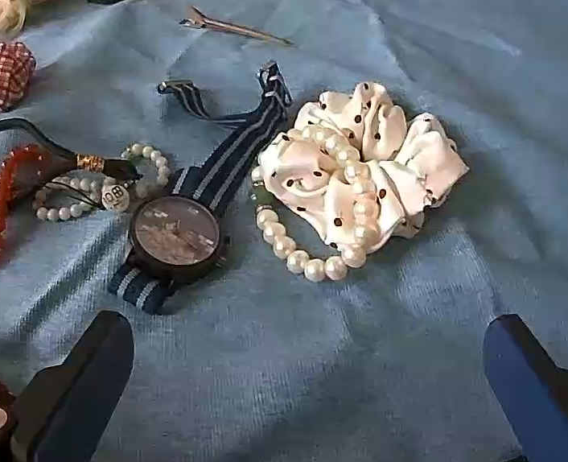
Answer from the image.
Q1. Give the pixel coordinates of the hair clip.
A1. x=236, y=29

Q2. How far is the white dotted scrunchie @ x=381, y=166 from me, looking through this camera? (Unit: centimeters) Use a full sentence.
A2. The distance from the camera to the white dotted scrunchie @ x=381, y=166 comes out to 19.5 centimetres.

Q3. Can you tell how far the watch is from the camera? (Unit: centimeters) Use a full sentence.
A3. Seen from the camera, the watch lies at a depth of 19.8 centimetres.

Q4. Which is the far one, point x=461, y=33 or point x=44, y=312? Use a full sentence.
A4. Comparing point x=461, y=33 with point x=44, y=312, the object at greater depth is point x=461, y=33.

